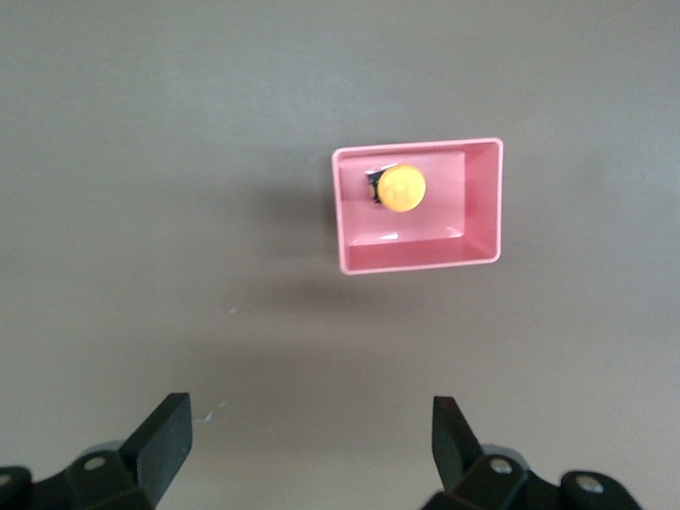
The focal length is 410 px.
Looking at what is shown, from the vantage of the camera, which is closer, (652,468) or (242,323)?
(242,323)

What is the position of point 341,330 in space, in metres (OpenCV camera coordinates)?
(-0.001, 0.082, 0.454)

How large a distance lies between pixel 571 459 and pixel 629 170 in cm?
35.9

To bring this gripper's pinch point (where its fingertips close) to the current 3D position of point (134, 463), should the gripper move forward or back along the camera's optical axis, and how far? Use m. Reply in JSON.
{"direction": "back", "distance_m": 0.051}

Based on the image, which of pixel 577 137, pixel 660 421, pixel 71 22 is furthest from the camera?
pixel 660 421

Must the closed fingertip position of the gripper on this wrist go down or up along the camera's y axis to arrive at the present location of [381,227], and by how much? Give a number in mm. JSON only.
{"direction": "up", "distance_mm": 90}

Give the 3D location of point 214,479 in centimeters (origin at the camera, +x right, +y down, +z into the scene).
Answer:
(-15.5, 26.8, 49.0)

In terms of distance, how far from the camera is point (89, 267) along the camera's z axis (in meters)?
0.418

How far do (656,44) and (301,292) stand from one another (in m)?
0.432

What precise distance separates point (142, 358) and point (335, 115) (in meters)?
0.330

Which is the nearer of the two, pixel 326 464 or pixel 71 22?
pixel 71 22

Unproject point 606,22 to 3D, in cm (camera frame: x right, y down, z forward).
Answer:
(25.4, -22.6, 39.3)

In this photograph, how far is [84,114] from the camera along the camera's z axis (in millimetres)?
384

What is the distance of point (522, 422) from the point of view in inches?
19.59

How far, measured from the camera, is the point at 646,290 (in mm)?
465

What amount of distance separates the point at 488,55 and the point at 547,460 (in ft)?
1.580

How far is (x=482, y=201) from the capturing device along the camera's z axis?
1.277ft

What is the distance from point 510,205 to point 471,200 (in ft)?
0.173

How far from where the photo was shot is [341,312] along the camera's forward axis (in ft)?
1.472

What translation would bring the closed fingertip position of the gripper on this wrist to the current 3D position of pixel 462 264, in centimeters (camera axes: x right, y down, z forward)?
(11.9, -5.3, 20.8)

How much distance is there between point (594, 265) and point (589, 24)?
0.802 feet

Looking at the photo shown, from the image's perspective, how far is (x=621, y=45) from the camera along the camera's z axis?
1.309 ft

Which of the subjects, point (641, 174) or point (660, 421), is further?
point (660, 421)

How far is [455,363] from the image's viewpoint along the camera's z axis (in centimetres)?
47.3

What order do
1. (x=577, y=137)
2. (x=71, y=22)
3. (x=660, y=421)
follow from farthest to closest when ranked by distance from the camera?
(x=660, y=421), (x=577, y=137), (x=71, y=22)

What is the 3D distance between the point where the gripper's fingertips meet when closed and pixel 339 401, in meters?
0.329

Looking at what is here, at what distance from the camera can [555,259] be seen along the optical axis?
0.449m
